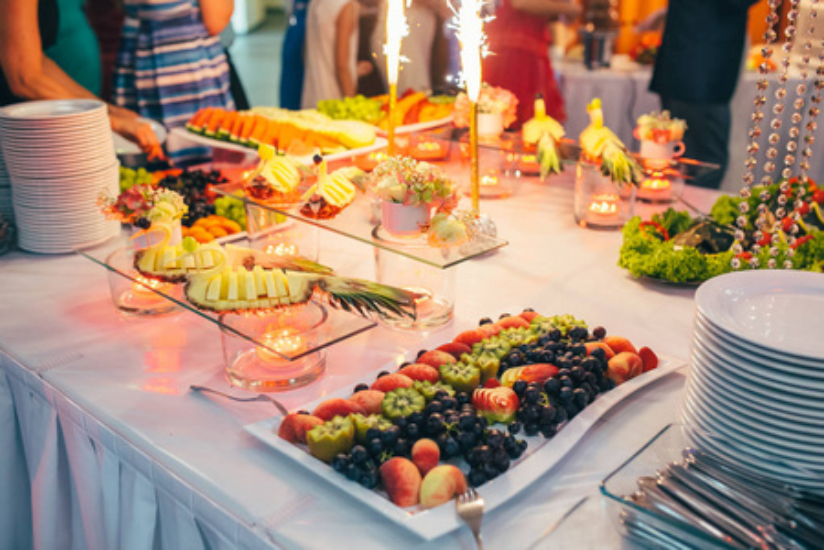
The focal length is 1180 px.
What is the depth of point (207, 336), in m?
1.70
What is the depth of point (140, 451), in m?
1.44
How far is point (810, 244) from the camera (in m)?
1.82
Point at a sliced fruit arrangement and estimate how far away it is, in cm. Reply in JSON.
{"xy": [466, 406], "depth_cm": 138.3}
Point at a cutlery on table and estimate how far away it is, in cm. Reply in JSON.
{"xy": [242, 400], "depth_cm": 150.5}
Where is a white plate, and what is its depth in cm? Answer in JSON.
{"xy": [491, 490], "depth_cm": 130.0}
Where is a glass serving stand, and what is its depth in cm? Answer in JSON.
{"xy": [242, 323], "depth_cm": 152.2}
